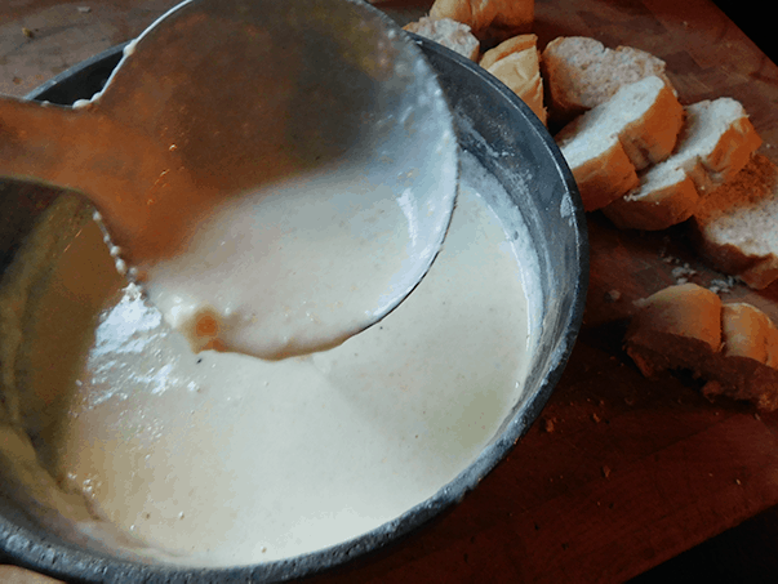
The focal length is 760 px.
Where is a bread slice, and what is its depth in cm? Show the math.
Position in the image: (689, 168)
Edges: (623, 228), (746, 114)
Size in pixels = √((746 − 623)² + (228 − 114)²) = 168 px
Physical size ≈ 6.5 cm
Distance from the camera = focal length × physical size ÷ size in pixels = 760 × 6.5 ÷ 168 = 29.4 cm
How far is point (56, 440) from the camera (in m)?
0.251
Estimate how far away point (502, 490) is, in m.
0.248
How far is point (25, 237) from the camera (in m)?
0.277
